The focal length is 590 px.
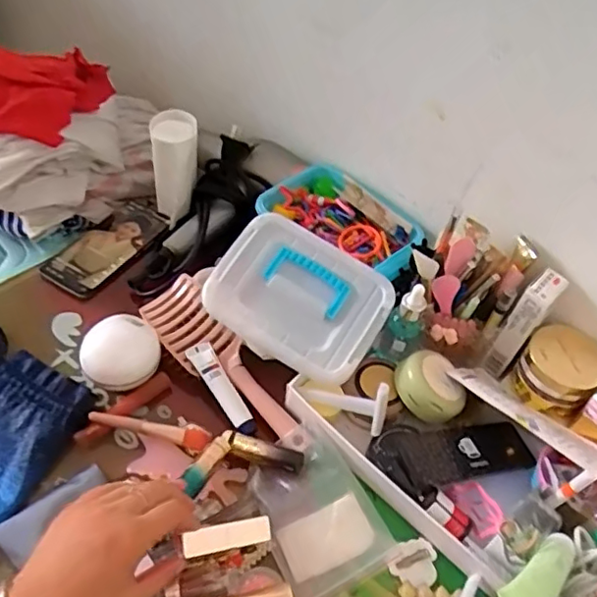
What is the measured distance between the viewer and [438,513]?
507mm

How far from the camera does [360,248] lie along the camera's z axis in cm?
65.7

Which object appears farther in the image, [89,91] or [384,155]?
[89,91]

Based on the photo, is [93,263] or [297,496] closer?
[297,496]

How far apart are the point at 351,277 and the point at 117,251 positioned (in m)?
0.286

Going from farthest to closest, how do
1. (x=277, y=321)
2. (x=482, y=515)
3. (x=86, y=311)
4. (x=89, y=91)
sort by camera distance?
(x=89, y=91), (x=86, y=311), (x=277, y=321), (x=482, y=515)

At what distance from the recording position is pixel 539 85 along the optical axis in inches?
19.19

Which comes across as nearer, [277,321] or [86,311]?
[277,321]

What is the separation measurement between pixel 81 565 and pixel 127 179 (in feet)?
1.732

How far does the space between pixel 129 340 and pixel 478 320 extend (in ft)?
1.153

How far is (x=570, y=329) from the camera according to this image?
1.909 feet

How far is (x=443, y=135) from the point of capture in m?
0.581

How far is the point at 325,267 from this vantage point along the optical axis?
1.963ft

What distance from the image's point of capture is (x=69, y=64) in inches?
29.11

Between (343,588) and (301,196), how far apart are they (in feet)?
1.348

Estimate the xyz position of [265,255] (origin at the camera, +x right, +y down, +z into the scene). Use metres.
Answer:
(-0.033, -0.043, 0.597)

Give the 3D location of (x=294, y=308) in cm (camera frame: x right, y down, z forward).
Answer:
(-0.4, 1.0, 58.9)

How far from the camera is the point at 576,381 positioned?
21.86 inches

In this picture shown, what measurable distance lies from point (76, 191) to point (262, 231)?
27.9 centimetres

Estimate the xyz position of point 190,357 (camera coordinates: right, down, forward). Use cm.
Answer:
(-10.8, 6.0, 59.5)

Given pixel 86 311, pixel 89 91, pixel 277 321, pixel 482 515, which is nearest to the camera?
pixel 482 515

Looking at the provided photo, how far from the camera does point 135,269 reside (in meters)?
0.685

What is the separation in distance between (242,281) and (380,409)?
184 millimetres
